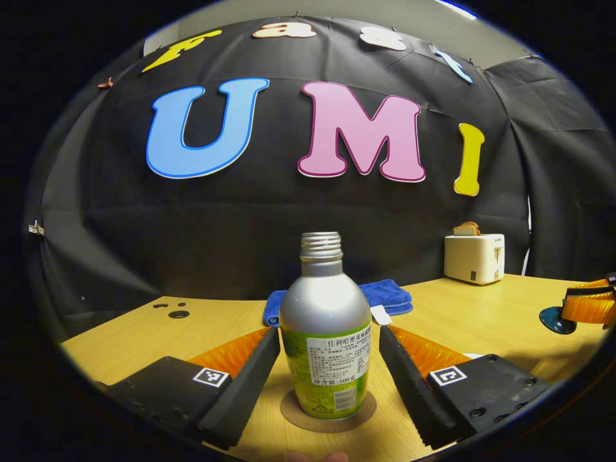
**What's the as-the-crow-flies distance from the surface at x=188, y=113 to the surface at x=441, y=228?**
They're about 76.9 centimetres apart.

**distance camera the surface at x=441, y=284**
Approximately 48.3 centimetres.

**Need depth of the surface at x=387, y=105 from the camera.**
42.3 centimetres or so.

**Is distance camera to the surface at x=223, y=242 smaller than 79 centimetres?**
yes

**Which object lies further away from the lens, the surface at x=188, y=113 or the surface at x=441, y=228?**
I'd go with the surface at x=441, y=228.

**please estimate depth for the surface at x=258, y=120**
The depth is 38.8 centimetres.

